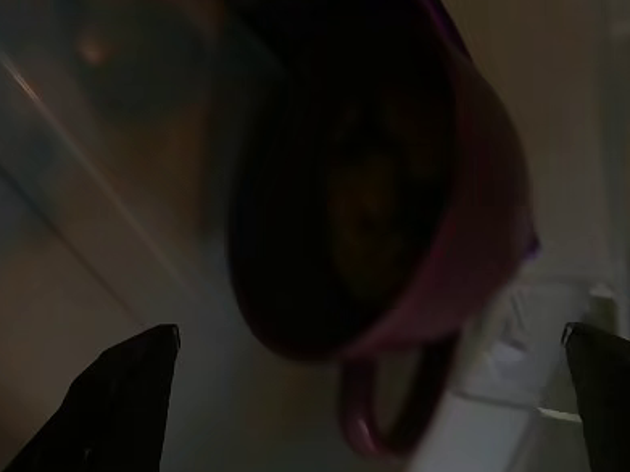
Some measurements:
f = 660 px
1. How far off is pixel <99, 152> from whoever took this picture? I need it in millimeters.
186
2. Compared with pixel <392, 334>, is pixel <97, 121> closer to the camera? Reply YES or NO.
NO
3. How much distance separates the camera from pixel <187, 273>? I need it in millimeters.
214
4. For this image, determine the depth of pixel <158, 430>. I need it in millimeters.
97
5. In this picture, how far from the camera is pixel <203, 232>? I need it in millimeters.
218
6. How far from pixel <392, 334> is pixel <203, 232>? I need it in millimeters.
84
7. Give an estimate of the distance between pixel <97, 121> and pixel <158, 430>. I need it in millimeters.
113
